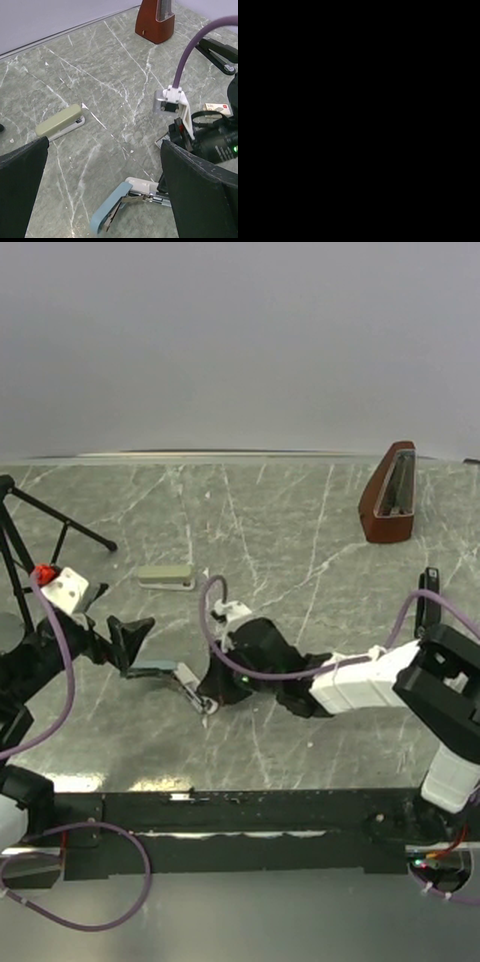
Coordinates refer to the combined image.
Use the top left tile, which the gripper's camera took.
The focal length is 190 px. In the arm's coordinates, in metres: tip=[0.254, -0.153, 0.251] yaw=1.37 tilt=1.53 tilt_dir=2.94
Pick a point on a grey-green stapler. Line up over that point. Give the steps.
Grey-green stapler: pixel (60, 121)
Going straight down, the gripper lands at: (106, 203)
Error right in the image ≈ -0.097 m
Error up in the image ≈ 0.158 m
Image right, in the arm's axes = (cos(yaw), sin(yaw)) = (cos(1.37), sin(1.37)) = (0.199, 0.980)
Image up, in the arm's axes = (-sin(yaw), cos(yaw)) = (-0.980, 0.199)
Move = error right × image right + error up × image up = -0.097 × (0.199, 0.980) + 0.158 × (-0.980, 0.199) = (-0.174, -0.064) m
Goal = tip + move = (0.254, -0.153) + (-0.174, -0.064) = (0.080, -0.217) m
Distance to move = √((-0.174)² + (-0.064)²) = 0.185 m
Lined up before the move (within 0.02 m)? 0.185 ≥ 0.02, so no
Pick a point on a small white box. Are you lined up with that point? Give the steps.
Small white box: pixel (214, 106)
Going straight down, the gripper lands at: (106, 203)
Error right in the image ≈ 0.251 m
Error up in the image ≈ 0.228 m
Image right, in the arm's axes = (cos(yaw), sin(yaw)) = (cos(1.37), sin(1.37)) = (0.199, 0.980)
Image up, in the arm's axes = (-sin(yaw), cos(yaw)) = (-0.980, 0.199)
Move = error right × image right + error up × image up = 0.251 × (0.199, 0.980) + 0.228 × (-0.980, 0.199) = (-0.173, 0.291) m
Goal = tip + move = (0.254, -0.153) + (-0.173, 0.291) = (0.081, 0.138) m
Distance to move = √((-0.173)² + 0.291²) = 0.339 m
Lined up (within 0.02 m)? 0.339 ≥ 0.02, so no
